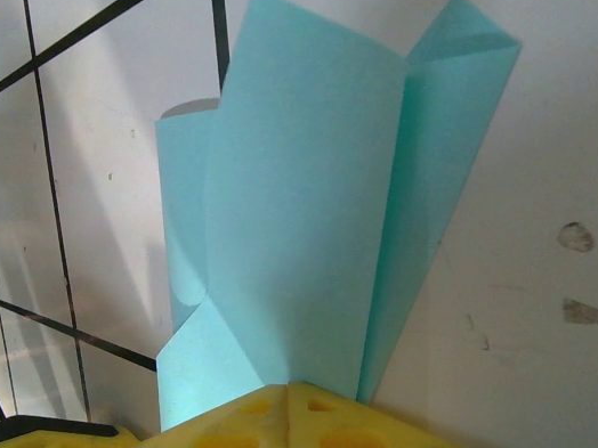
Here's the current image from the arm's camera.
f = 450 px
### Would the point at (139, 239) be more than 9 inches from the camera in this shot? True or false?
false

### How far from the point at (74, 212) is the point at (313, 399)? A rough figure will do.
about 4 inches

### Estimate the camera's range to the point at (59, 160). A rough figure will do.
about 6 inches

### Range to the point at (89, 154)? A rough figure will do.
about 5 inches

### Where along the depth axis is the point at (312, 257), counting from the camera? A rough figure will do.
about 3 inches

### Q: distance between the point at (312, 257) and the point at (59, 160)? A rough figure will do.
about 5 inches

